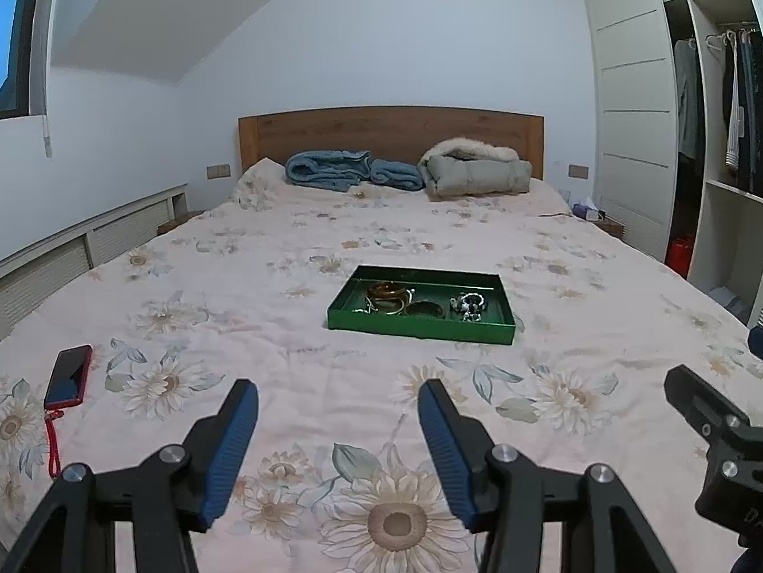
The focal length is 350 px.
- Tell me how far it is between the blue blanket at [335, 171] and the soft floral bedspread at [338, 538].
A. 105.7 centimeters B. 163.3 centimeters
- B.
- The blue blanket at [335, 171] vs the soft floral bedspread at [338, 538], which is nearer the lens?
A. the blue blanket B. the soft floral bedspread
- B.
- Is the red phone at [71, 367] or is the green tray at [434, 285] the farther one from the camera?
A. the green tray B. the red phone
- A.
